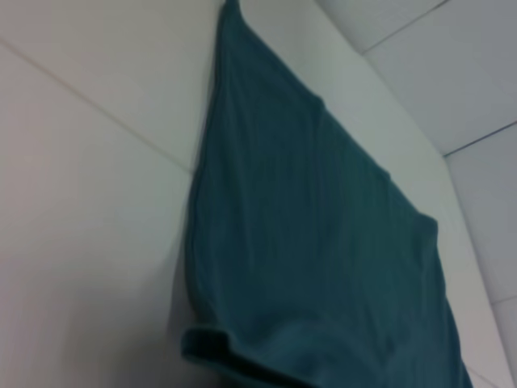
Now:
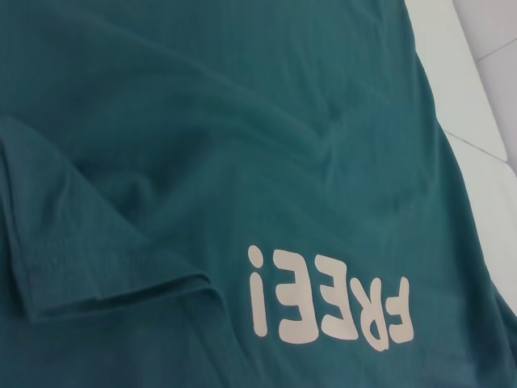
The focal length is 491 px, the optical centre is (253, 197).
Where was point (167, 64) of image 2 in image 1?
[299, 306]
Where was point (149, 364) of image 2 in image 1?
out of view
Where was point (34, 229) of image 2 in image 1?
out of view
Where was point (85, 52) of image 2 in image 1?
[259, 296]
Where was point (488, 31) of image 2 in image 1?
[502, 281]
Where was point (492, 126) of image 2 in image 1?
[503, 365]
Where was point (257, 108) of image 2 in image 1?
[346, 341]
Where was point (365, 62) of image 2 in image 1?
[410, 304]
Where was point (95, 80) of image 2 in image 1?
[263, 316]
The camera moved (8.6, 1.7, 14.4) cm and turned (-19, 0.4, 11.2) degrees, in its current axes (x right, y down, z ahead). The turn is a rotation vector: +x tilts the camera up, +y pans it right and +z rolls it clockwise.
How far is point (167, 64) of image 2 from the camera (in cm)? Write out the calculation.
Same point in image 1: (299, 306)
Lens distortion: small
Without the rotation = (299, 306) rotated by (19, -0.4, -11.2) degrees = (299, 132)
Shift in x = 299 − 167 = 132 px
Pixels from centre = 299 − 253 = 46 px
Depth = (focal length × move right − pixels from centre × move ahead) ÷ shift = (491 × 8.6 − 46 × 14.4) ÷ 132 = (4222.6 − 662.4) ÷ 132 = 3560.2 ÷ 132 = 27.0 cm
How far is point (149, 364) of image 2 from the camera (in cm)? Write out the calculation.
Same point in image 1: out of view, so can't triangulate
Depth ≈ 20.6 cm
